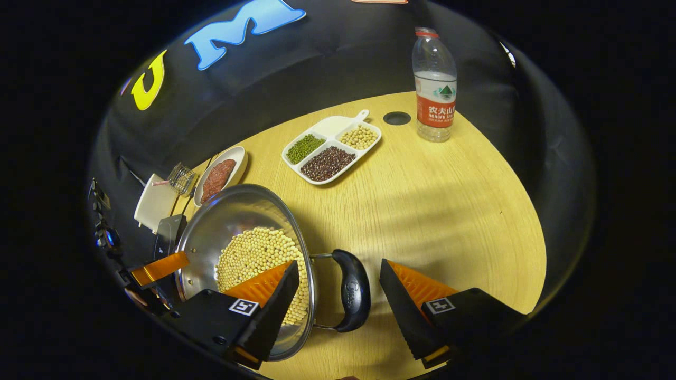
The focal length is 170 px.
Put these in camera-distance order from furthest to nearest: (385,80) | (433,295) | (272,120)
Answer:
(272,120) > (385,80) > (433,295)

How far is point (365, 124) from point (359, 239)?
224mm

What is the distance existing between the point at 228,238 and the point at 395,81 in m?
0.562

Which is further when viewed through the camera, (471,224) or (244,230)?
(244,230)

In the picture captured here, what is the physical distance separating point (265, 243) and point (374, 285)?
16.1 cm

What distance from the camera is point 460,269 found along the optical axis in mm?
121

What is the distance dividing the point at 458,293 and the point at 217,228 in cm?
31.9

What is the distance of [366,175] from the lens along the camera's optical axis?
0.232 meters

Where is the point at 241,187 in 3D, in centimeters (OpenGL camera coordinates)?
(-13.0, 1.1, -20.0)

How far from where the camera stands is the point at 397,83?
34.6 cm

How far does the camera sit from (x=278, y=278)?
0.349ft

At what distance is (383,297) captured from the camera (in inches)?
5.27

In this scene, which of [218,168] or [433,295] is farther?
[218,168]

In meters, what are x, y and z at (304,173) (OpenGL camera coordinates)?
(-0.053, 0.036, -0.255)

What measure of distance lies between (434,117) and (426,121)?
0.053ft

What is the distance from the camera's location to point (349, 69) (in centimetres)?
32.1

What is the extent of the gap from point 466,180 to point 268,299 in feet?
0.813

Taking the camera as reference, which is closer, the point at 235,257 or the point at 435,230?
the point at 435,230

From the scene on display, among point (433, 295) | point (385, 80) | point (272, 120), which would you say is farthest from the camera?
point (272, 120)

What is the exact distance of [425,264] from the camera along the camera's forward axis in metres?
0.140

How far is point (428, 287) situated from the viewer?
0.086 m

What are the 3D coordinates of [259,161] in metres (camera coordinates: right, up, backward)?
(-0.187, 0.088, -0.361)

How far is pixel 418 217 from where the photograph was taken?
17.2 cm
